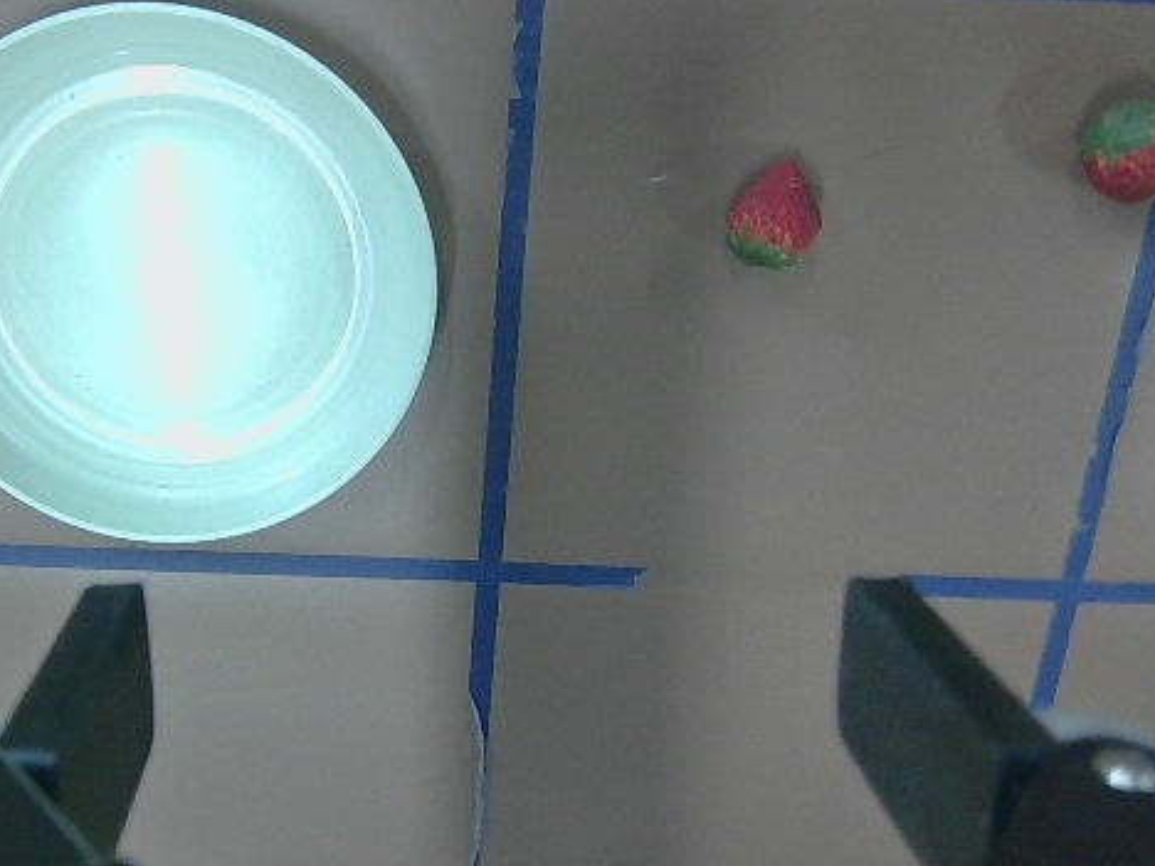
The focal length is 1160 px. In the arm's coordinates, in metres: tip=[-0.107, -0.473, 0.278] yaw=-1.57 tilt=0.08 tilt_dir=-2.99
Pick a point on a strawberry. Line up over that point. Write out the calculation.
Strawberry: pixel (776, 220)
Where the gripper would land: (447, 225)
Gap right in the picture: about 0.112 m
Gap up in the picture: about 0.005 m
Picture right, in the arm's axes = (cos(yaw), sin(yaw)) = (cos(-1.57), sin(-1.57)) = (0.001, -1.000)
Picture up, in the arm's axes = (-sin(yaw), cos(yaw)) = (1.000, 0.001)
Move = gap right * picture right + gap up * picture up = 0.112 * (0.001, -1.000) + 0.005 * (1.000, 0.001) = (0.005, -0.112) m
Target = tip + move = (-0.107, -0.473) + (0.005, -0.112) = (-0.102, -0.585) m
Distance to move = sqrt(0.005^2 + (-0.112)^2) = 0.112 m
Lined up before moving (within 0.02 m)? 0.112 >= 0.02, so no
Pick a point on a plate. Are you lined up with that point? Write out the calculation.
Plate: pixel (156, 245)
Where the gripper would land: (447, 225)
Gap right in the picture: about -0.107 m
Gap up in the picture: about -0.004 m
Picture right, in the arm's axes = (cos(yaw), sin(yaw)) = (cos(-1.57), sin(-1.57)) = (0.001, -1.000)
Picture up, in the arm's axes = (-sin(yaw), cos(yaw)) = (1.000, 0.001)
Move = gap right * picture right + gap up * picture up = -0.107 * (0.001, -1.000) + (-0.004) * (1.000, 0.001) = (-0.004, 0.107) m
Target = tip + move = (-0.107, -0.473) + (-0.004, 0.107) = (-0.111, -0.366) m
Distance to move = sqrt((-0.004)^2 + 0.107^2) = 0.107 m
Lined up (within 0.02 m)? 0.107 >= 0.02, so no
